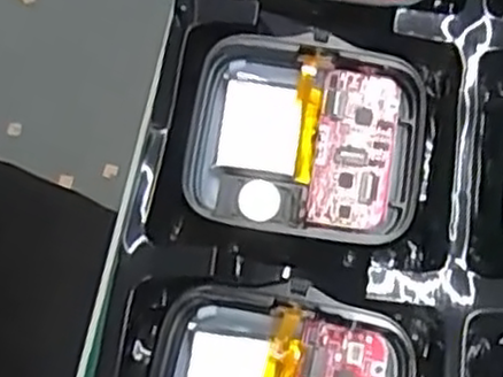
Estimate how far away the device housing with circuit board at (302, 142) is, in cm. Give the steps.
Edges: (187, 142), (424, 142)
Actual size ≈ 4.4 cm
Size in pixels = 424 − 187 = 237 px
Focal length ≈ 800 px
Depth = focal length × actual size ÷ size in pixels = 800 × 4.4 ÷ 237 = 14.9 cm
